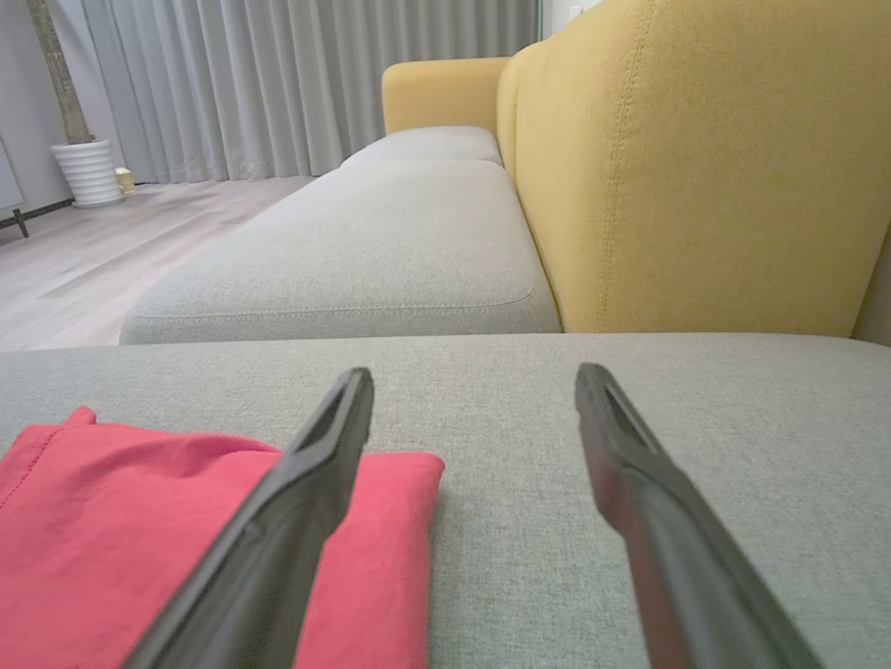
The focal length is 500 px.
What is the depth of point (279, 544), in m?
0.068
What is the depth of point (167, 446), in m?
0.229
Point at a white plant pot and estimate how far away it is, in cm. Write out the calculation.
Location: (87, 171)
Opposite edges: (66, 179), (113, 167)
Apparent span = sqrt((113 - 66)^2 + (179 - 167)^2) = 49 px
Actual span: about 27.7 cm
Distance = focal length * actual span / apparent span = 500 * 27.7 / 49 = 282.7 cm
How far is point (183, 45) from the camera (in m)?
3.308
